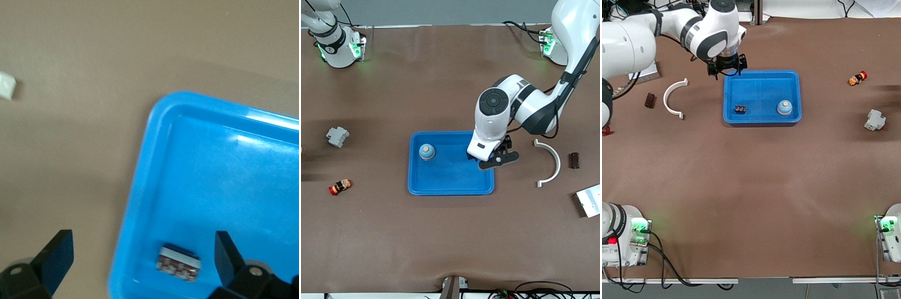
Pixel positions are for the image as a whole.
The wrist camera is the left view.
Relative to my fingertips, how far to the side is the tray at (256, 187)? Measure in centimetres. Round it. Around 12 centimetres right.
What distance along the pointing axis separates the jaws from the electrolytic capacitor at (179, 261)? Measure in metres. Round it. The electrolytic capacitor at (179, 261): 0.10 metres.
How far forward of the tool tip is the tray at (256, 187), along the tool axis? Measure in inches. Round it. Roughly 5 inches.
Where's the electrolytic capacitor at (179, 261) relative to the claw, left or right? Right, judging by the image.
